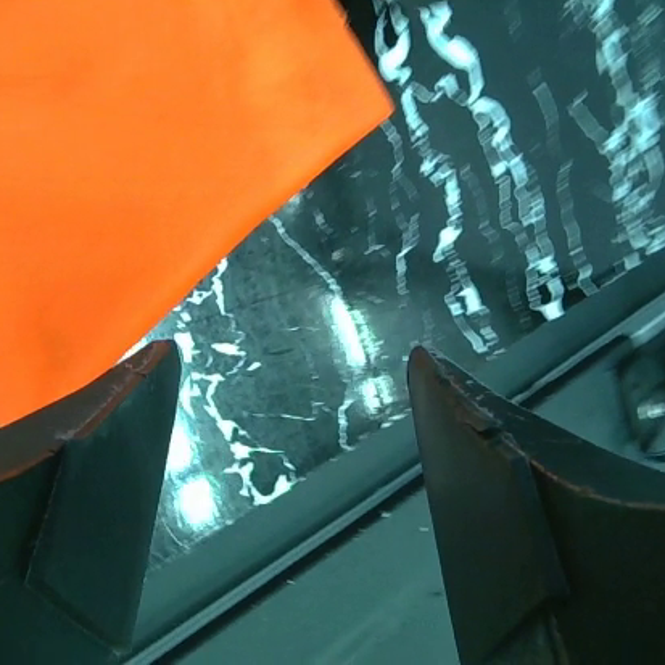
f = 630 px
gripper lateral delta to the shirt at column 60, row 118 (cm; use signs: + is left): 8.8
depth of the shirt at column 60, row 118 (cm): 22.9
